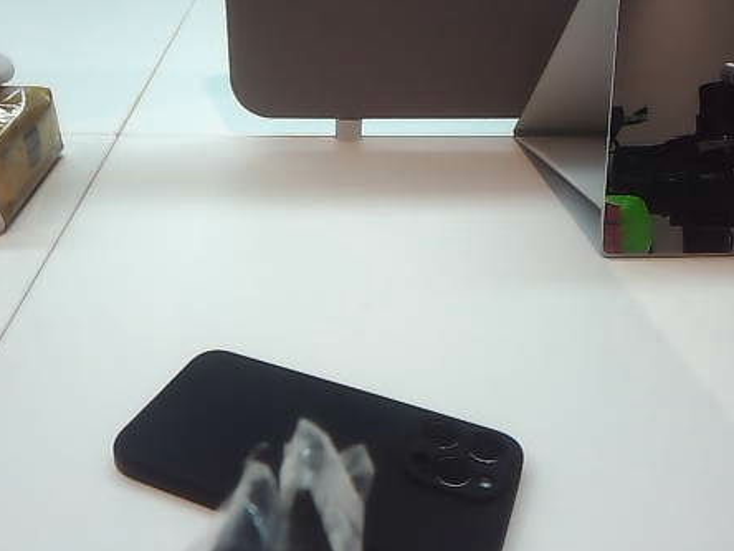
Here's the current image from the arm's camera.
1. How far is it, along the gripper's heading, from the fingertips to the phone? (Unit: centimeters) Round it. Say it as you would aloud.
thirteen centimetres
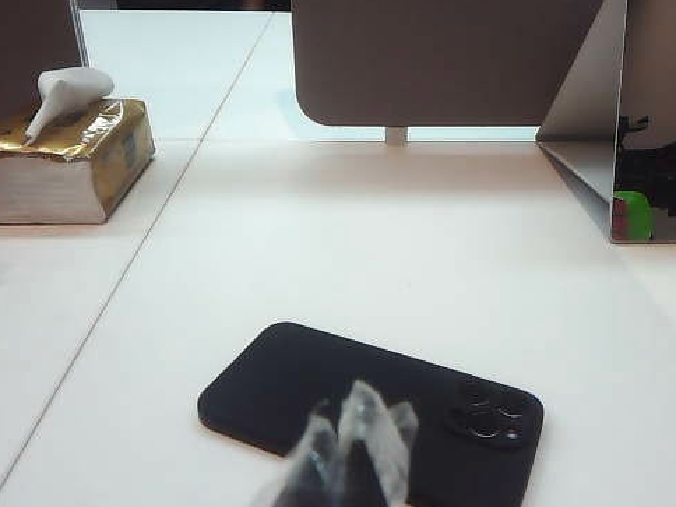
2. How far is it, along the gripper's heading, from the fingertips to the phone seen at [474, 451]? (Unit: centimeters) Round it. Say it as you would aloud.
thirteen centimetres
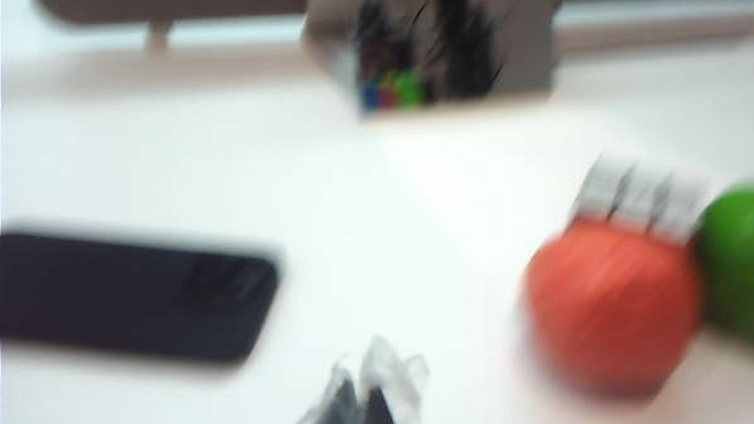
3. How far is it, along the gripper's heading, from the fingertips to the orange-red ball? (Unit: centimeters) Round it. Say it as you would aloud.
eleven centimetres
